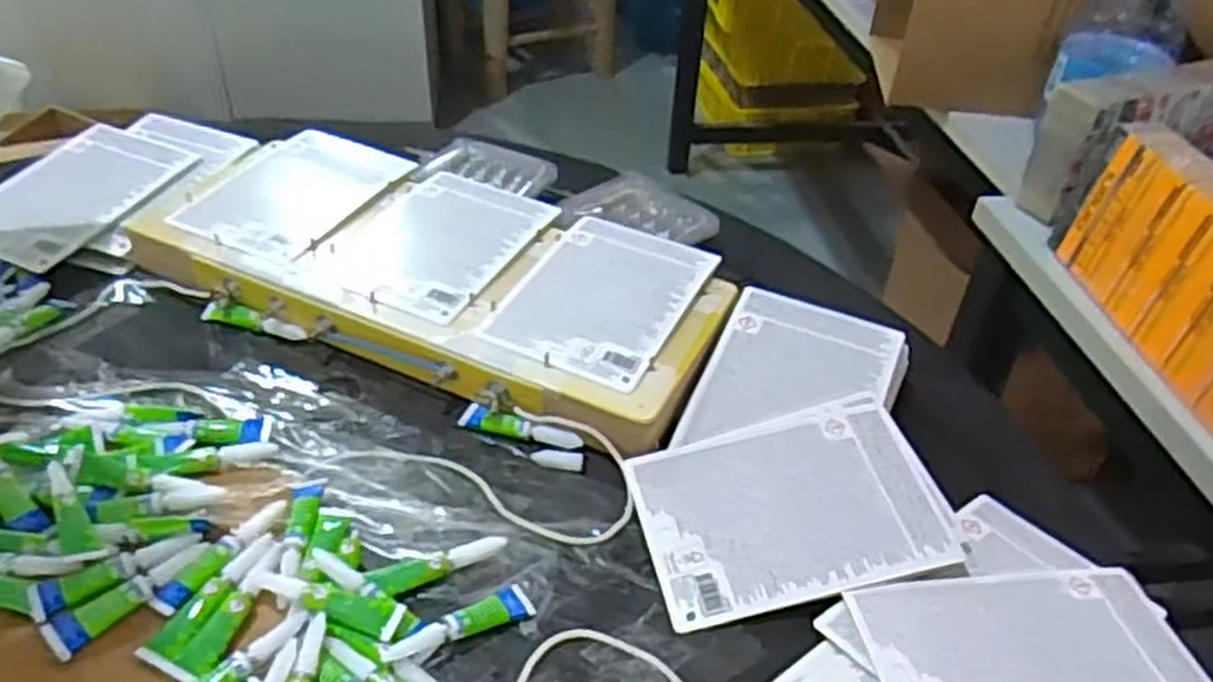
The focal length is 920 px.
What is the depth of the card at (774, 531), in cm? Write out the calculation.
Endpoints: (647, 551), (932, 478)
Real span ≈ 17.3 cm
Span in the image = √((932 - 647)² + (551 - 478)²) = 294 px
Depth = focal length · real span / span in the image = 920 · 17.3 / 294 = 54.1 cm
